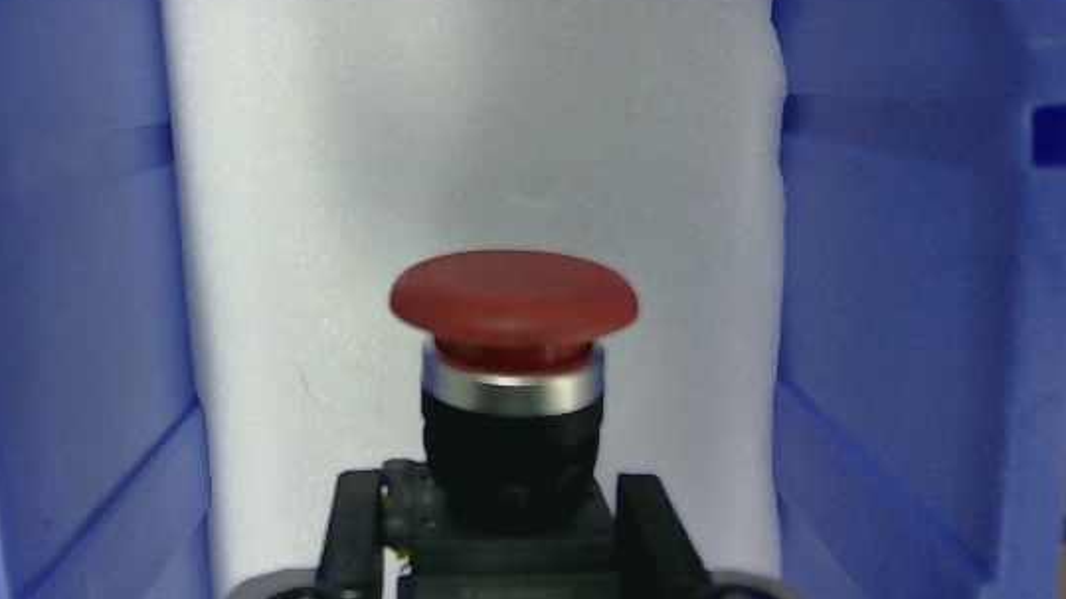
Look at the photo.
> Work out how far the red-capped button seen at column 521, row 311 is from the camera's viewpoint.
about 12.8 cm
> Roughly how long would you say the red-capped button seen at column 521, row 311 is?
about 3.5 cm
